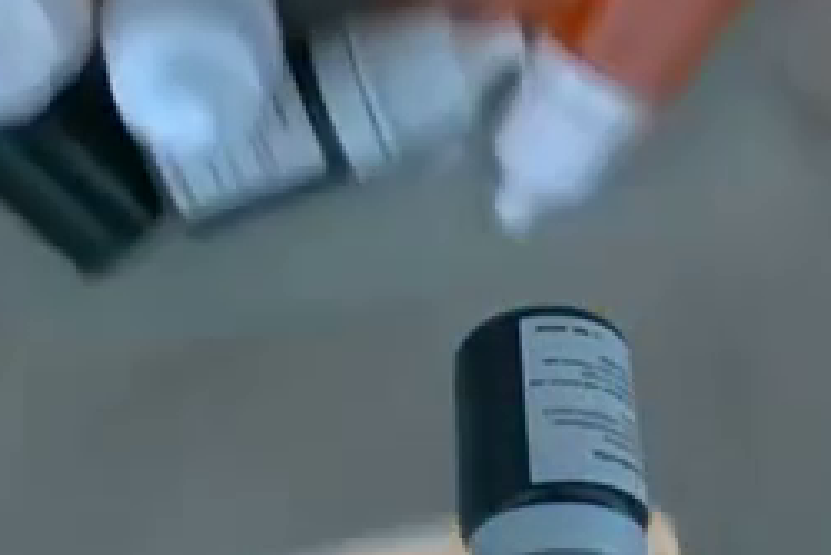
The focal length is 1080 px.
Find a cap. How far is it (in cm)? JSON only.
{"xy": [194, 58], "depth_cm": 12.0}
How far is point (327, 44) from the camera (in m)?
0.14
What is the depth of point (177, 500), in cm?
19.6
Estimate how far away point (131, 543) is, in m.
0.20
